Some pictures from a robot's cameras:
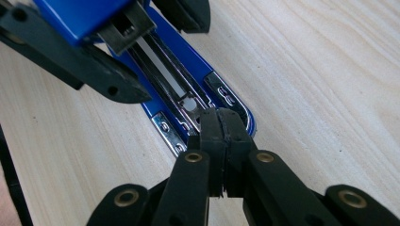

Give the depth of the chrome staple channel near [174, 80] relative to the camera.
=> 13.9 centimetres
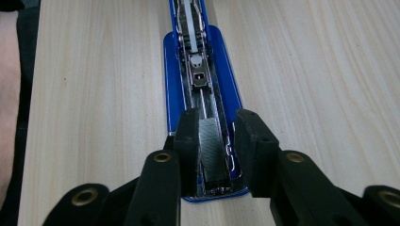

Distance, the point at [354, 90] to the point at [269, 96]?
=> 6.5 centimetres
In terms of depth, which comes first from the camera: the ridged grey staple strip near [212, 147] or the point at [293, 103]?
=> The ridged grey staple strip near [212, 147]
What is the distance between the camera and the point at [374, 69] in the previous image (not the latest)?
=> 13.4 centimetres
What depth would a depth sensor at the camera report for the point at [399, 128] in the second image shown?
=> 14.6 centimetres
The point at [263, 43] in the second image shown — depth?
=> 17.2 centimetres
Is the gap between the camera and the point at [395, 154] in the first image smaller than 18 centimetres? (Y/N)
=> Y
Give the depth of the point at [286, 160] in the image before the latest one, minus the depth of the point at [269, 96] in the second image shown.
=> -2.9 centimetres
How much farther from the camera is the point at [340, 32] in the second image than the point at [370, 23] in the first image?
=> 2.9 centimetres
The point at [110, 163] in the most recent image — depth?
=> 15.3 centimetres
